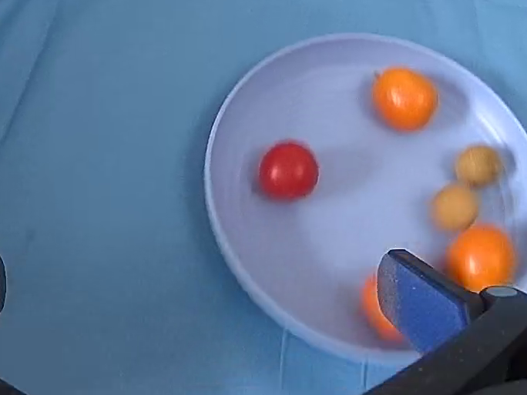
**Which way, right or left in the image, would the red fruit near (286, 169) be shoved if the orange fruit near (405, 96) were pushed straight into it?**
left

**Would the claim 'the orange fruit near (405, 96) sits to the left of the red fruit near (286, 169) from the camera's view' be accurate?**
no

